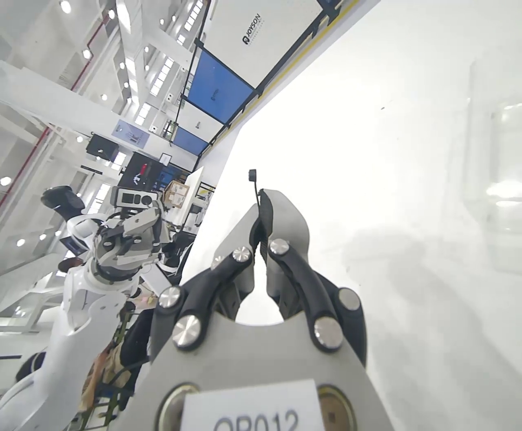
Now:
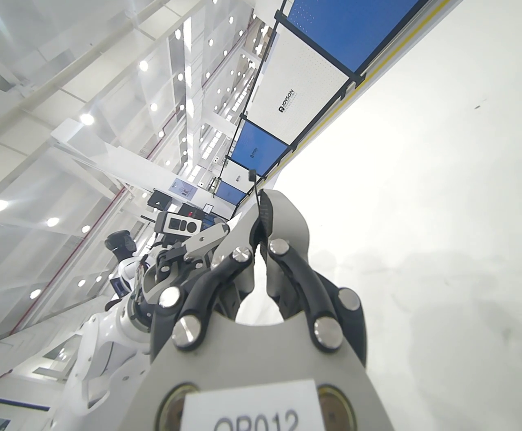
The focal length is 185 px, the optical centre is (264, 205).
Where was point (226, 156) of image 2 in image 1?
[182, 96]
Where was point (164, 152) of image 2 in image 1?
[97, 82]
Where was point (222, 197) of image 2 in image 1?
[181, 146]
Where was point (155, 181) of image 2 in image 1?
[92, 123]
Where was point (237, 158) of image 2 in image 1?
[195, 99]
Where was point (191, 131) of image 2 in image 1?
[130, 54]
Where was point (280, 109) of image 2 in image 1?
[245, 40]
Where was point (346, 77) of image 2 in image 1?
[320, 8]
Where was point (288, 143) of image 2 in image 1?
[254, 86]
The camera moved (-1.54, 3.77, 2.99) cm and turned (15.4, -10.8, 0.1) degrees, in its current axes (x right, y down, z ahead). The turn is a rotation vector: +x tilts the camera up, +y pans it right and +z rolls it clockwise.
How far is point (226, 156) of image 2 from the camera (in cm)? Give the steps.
In image 1: (182, 96)
Lens distortion: small
Corrected for the turn = (182, 96) rotated by (-15.4, 10.8, -0.1) degrees = (227, 159)
Parallax in y = 159 − 156 = 3 px, too small to triangulate
Depth by eye ≈ 401.6 cm
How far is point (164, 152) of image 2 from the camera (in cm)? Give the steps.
In image 1: (97, 82)
Lens distortion: too large to triangulate
Depth by eye ≈ 584.7 cm
